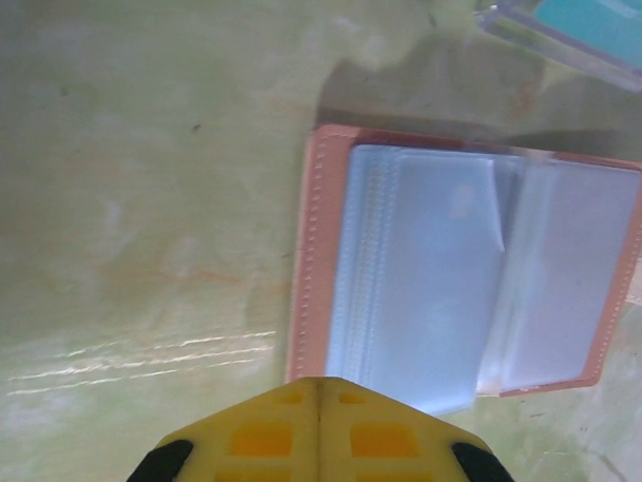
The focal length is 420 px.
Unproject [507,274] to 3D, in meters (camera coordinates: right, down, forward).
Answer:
(0.070, 0.013, 0.156)

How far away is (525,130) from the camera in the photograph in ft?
0.516

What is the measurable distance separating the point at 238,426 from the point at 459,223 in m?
0.094

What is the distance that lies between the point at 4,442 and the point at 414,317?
118mm

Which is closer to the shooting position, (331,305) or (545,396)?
(331,305)

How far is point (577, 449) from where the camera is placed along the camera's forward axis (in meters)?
0.259

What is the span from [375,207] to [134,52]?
0.072 m

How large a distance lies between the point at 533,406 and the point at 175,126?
0.727 ft

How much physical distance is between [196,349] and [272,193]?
0.050m

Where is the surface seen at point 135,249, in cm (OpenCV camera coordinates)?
(-4.7, 0.2, 10.3)

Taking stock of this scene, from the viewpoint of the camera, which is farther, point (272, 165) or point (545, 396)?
point (545, 396)

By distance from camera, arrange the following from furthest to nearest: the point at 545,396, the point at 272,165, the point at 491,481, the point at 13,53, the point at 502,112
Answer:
the point at 545,396, the point at 502,112, the point at 272,165, the point at 13,53, the point at 491,481

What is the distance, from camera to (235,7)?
0.099 m

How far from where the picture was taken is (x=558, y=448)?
246 millimetres

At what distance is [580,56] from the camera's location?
160 mm

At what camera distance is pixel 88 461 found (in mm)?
112

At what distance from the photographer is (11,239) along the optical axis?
9.0 centimetres

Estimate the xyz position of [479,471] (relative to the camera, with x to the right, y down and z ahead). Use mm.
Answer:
(22, 32, 57)

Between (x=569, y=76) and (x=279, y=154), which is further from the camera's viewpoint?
(x=569, y=76)

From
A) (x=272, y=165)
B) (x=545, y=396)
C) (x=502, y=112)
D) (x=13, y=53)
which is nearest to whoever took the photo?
(x=13, y=53)

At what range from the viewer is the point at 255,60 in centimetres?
10.4

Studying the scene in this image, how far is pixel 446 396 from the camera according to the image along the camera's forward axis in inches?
6.04

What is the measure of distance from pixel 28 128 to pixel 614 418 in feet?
1.134
